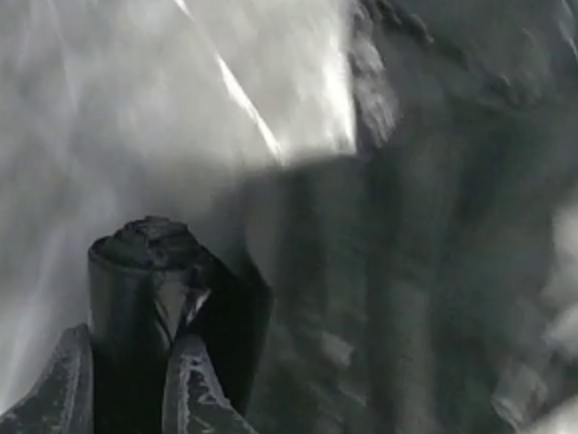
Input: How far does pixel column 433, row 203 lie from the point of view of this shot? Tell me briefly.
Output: Estimated at 0.194 m.
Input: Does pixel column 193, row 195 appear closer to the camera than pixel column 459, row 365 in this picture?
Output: yes
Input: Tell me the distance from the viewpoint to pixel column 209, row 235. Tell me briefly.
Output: Roughly 0.171 m.
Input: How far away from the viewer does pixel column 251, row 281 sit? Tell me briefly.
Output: 0.167 m or so.
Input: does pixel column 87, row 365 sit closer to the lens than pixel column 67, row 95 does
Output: yes
